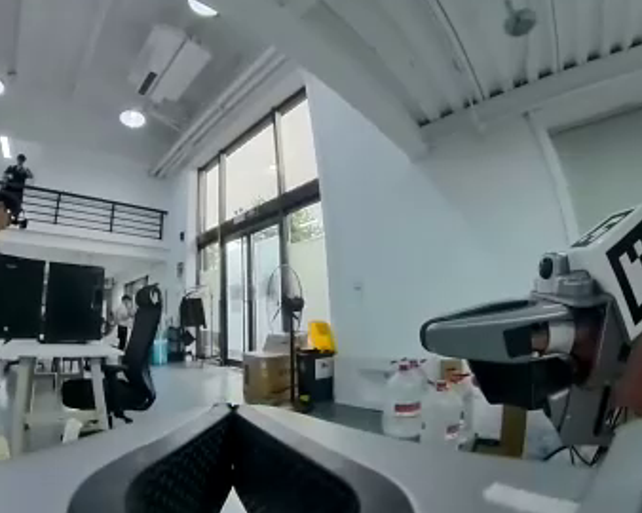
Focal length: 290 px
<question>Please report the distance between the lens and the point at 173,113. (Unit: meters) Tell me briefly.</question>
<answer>Somewhere near 5.24 m.</answer>
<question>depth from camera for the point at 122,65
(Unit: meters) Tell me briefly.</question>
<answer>3.95 m, roughly.</answer>
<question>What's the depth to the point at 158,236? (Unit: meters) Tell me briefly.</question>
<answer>About 6.10 m.</answer>
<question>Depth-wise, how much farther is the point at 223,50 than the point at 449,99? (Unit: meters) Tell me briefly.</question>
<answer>Close to 1.92 m.</answer>
